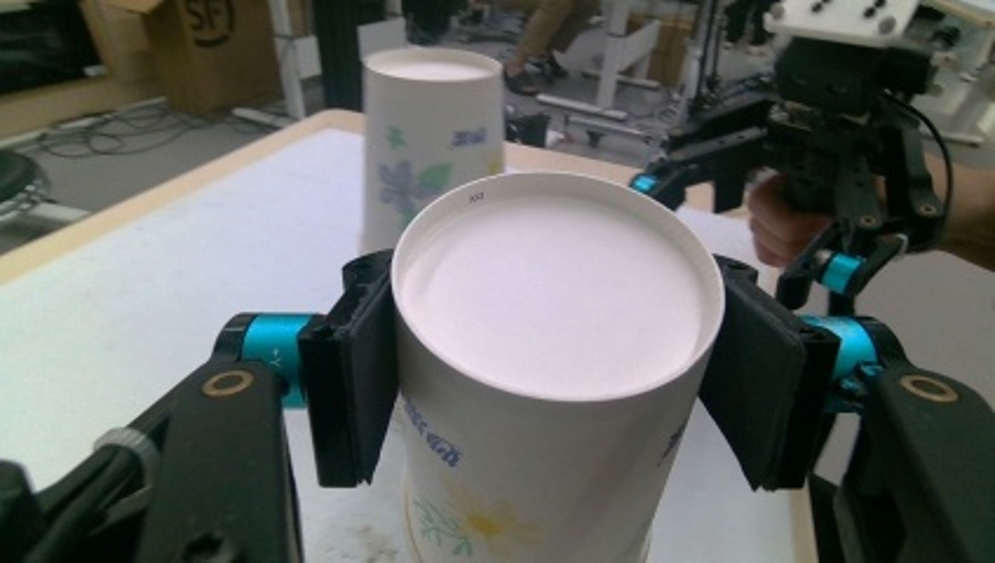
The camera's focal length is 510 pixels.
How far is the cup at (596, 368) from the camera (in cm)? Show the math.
True span ≈ 4.8 cm
Edge pixels: (400, 368), (705, 368)
Span in the image = 705 - 400 = 305 px
Depth = focal length × true span / span in the image = 510 × 4.8 / 305 = 8.0 cm
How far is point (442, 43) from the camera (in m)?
3.648
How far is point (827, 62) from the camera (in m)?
0.224
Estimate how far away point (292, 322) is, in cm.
8.4
